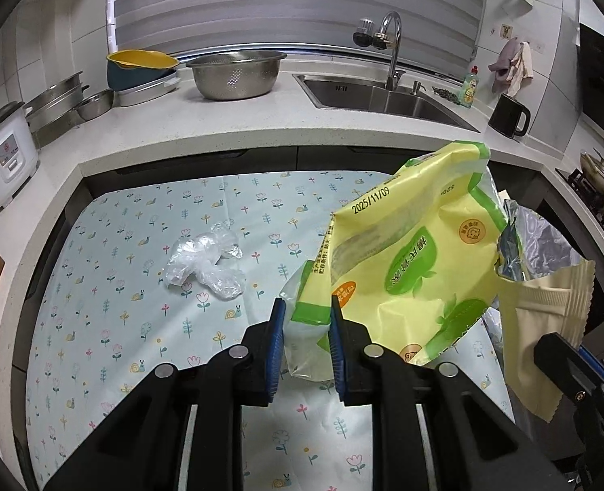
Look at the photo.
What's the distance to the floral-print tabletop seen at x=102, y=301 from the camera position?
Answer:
about 10.1 inches
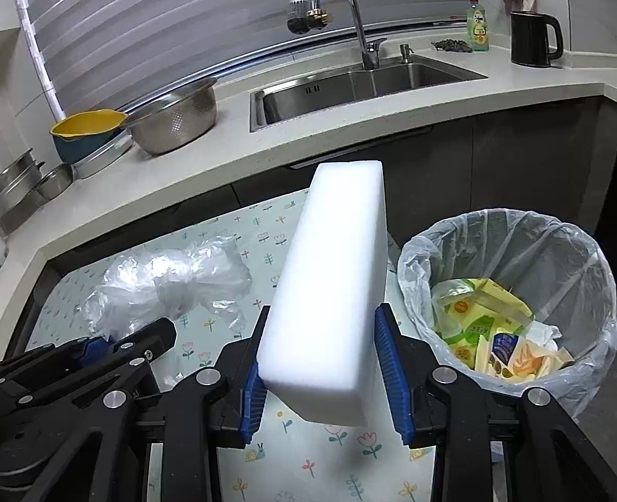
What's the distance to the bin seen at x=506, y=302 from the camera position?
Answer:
about 13.0 inches
